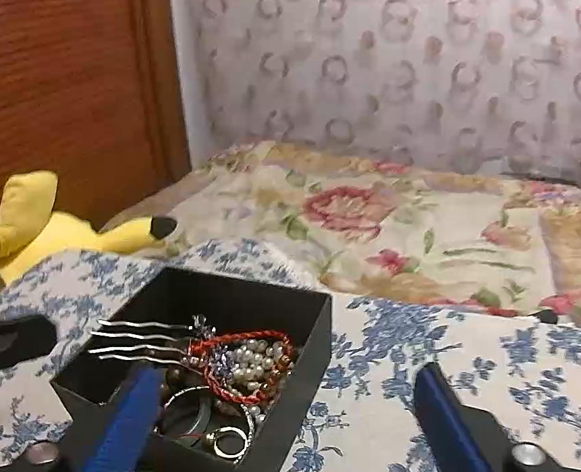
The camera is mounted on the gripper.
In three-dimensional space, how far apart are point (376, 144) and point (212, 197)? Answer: 117.7 cm
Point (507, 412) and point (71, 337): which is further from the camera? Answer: point (71, 337)
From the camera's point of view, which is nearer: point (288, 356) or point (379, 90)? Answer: point (288, 356)
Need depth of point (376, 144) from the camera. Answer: 208.8 cm
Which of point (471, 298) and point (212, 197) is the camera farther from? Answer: point (212, 197)
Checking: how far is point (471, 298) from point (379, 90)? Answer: 146.5 cm
